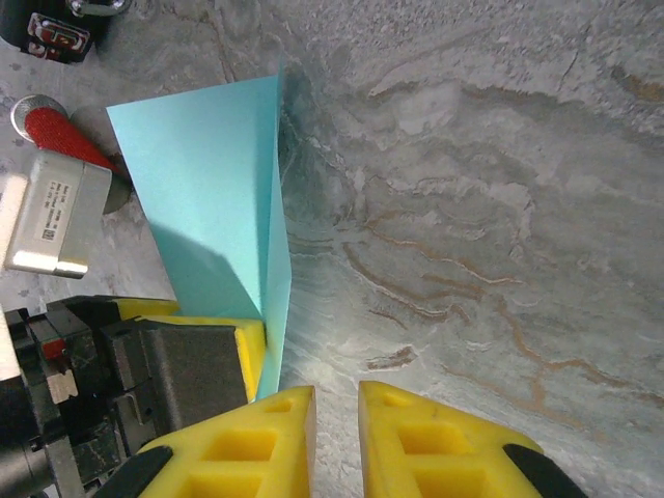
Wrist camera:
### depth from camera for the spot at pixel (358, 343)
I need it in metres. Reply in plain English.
The z-distance from the camera to the spot at pixel (358, 343) is 0.166 metres.

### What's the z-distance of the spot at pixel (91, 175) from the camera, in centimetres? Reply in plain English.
The spot at pixel (91, 175) sits 15.3 centimetres from the camera.

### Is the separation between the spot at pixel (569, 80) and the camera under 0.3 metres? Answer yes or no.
yes

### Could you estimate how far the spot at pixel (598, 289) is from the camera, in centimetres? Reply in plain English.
The spot at pixel (598, 289) has a depth from the camera of 10.7 centimetres.

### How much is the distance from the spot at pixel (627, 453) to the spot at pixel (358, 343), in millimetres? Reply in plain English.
A straight line from the spot at pixel (627, 453) to the spot at pixel (358, 343) would be 92 millimetres long.

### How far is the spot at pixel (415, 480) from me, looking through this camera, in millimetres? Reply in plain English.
The spot at pixel (415, 480) sits 55 millimetres from the camera.

